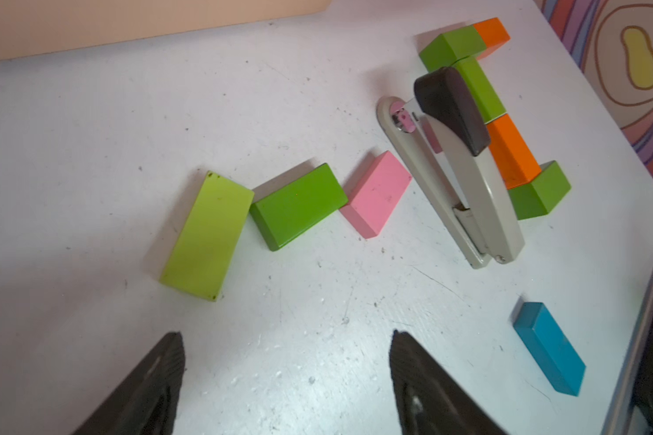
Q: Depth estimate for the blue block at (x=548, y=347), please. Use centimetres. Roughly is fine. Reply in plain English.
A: The z-distance from the camera to the blue block at (x=548, y=347) is 22 centimetres.
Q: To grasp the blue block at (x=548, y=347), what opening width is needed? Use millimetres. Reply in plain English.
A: A grasp on the blue block at (x=548, y=347) requires a jaw opening of about 30 millimetres.
